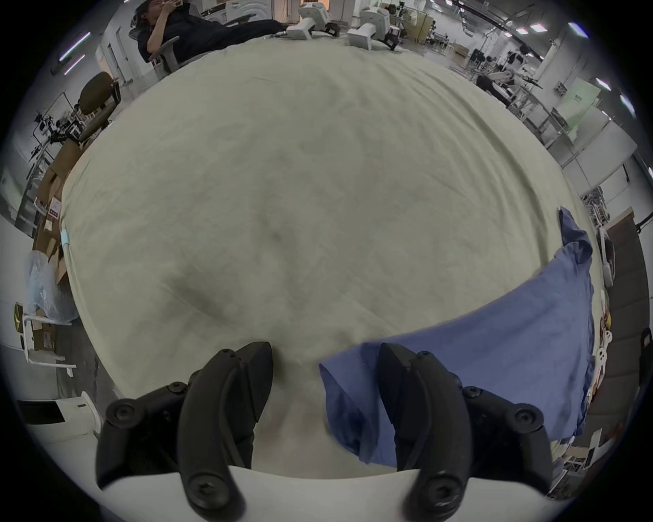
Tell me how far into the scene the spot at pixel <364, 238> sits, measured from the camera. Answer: 0.123m.
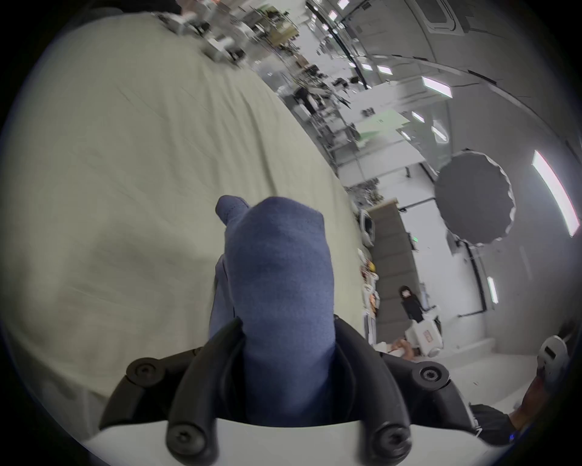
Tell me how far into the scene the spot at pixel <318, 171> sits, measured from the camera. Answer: 0.884m.
